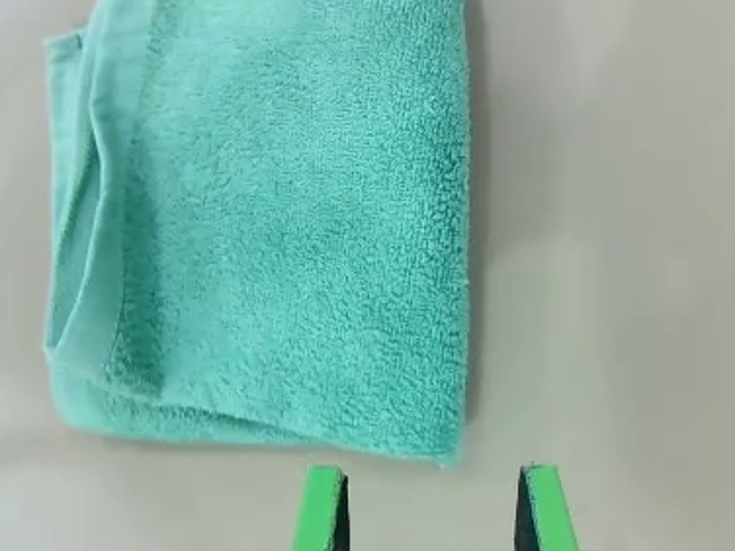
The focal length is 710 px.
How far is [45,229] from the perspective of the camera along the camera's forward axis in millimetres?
307

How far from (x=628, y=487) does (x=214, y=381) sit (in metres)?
0.159

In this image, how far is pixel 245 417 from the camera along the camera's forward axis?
0.845 feet

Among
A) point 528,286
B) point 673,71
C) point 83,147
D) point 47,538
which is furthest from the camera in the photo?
point 47,538

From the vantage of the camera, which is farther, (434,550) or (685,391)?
(434,550)

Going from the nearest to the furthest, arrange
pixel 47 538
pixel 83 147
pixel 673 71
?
pixel 673 71, pixel 83 147, pixel 47 538

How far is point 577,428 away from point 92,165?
0.207 m

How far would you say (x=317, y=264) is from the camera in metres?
0.242

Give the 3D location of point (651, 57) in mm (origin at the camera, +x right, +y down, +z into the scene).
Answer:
(94, -74, 217)

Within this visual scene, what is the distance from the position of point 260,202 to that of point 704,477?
0.617 feet

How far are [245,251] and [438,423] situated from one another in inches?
3.58

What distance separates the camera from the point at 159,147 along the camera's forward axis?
25.5cm

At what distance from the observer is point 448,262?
0.228 metres

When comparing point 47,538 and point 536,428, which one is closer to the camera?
point 536,428

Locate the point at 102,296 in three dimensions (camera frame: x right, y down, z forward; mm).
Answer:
(-97, 7, 247)

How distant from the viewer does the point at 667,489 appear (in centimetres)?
23.5

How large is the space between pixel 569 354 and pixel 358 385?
0.075 meters

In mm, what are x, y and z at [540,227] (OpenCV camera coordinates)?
(59, -17, 238)

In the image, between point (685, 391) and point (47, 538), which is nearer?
point (685, 391)

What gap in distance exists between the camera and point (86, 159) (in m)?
0.259

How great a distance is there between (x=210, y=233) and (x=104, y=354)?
0.059 metres

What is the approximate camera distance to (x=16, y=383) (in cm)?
32.8

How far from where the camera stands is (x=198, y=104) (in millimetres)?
248
